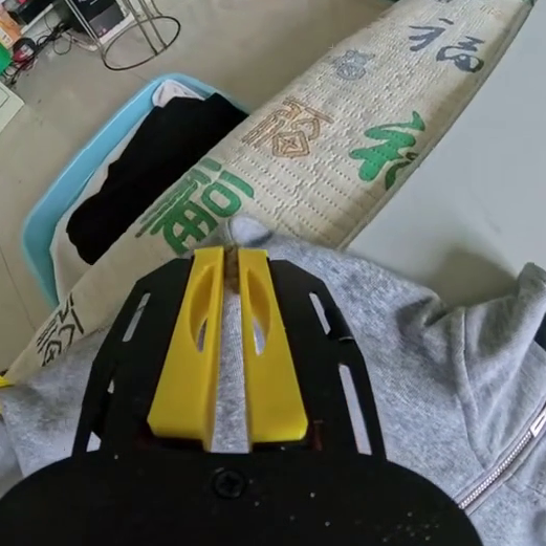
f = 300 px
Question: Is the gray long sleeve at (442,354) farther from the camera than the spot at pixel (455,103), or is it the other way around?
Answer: the spot at pixel (455,103)

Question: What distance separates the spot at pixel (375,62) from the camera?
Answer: 30.5 cm

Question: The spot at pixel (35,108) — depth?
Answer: 107.4 cm

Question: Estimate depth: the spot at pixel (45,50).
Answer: 119.5 cm

